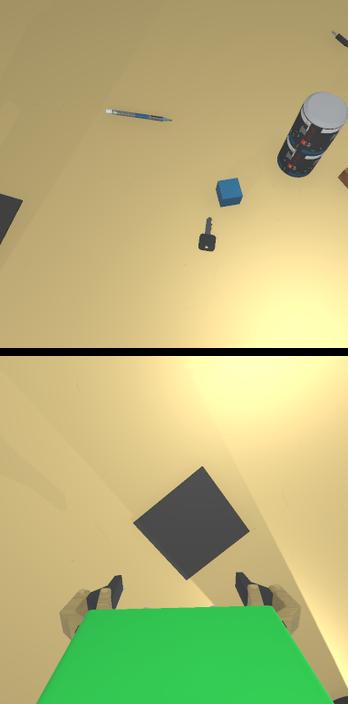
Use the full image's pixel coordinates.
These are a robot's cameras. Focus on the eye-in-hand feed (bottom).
Q: Which one is more in the foreground, pixel (254, 549) or pixel (21, 521)?
A: Pixel (21, 521).
Q: Let me know the depth of the tile seen at (192, 524). In mm, please.
A: 202 mm.
Q: How far is pixel (17, 537) from where the picture was taken, in mm?
A: 189 mm.
Q: Is pixel (280, 448) nearer than 100 mm to the camera or not?
A: No.
Q: So how far is pixel (280, 448) from pixel (259, 418), in mm?
A: 33 mm.
Q: Camera distance of pixel (259, 418), in mm?
A: 181 mm.
